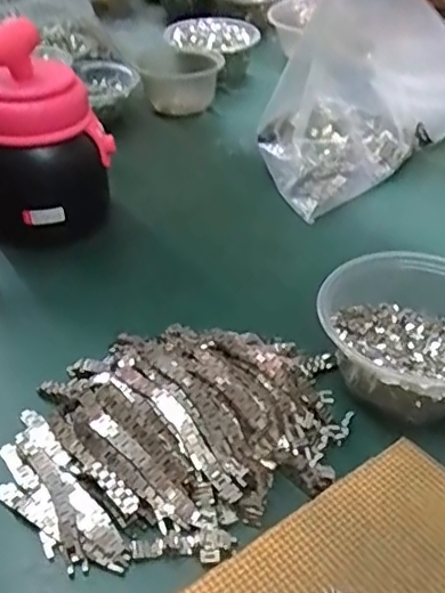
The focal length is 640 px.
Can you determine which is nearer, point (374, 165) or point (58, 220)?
point (58, 220)

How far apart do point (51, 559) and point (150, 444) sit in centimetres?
8.1

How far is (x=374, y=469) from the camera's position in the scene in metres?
0.390

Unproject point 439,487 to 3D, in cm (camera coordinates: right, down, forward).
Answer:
(13.0, 11.4, 37.7)

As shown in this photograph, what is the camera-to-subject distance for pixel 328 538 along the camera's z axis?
0.353 m

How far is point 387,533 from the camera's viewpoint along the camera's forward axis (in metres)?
0.355

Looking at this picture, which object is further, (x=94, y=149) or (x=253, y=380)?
(x=94, y=149)

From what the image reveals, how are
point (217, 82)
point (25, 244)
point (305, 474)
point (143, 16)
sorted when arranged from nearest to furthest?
1. point (305, 474)
2. point (25, 244)
3. point (217, 82)
4. point (143, 16)

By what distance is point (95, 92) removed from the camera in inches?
29.52

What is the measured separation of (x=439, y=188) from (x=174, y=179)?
0.285 metres

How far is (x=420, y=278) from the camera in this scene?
0.489 meters

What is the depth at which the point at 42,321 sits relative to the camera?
50.0 centimetres

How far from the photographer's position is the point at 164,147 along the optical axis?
735 mm

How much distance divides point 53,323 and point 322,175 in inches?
12.48

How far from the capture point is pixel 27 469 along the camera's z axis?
391mm

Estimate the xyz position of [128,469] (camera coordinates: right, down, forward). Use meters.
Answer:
(-0.054, 0.099, 0.365)

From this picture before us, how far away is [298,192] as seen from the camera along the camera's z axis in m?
0.647

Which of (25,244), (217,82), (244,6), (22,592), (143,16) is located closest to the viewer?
(22,592)

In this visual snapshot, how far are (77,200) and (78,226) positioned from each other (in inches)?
0.95

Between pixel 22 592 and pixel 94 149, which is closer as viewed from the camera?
pixel 22 592

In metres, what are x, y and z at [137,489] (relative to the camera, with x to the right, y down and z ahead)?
(-0.048, 0.110, 0.363)

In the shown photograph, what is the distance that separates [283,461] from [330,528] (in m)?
0.049

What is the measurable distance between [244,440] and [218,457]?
0.74 inches
